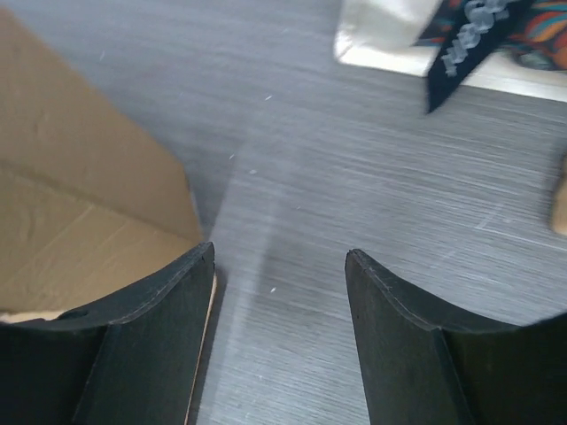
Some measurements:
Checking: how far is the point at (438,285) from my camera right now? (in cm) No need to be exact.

24 cm.

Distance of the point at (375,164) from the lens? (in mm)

264 mm.

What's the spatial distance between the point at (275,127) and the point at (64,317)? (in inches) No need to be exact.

9 in.

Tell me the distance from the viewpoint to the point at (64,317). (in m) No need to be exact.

0.07 m.

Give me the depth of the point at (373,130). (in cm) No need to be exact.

27 cm.

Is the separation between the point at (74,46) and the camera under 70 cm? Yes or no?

Yes.

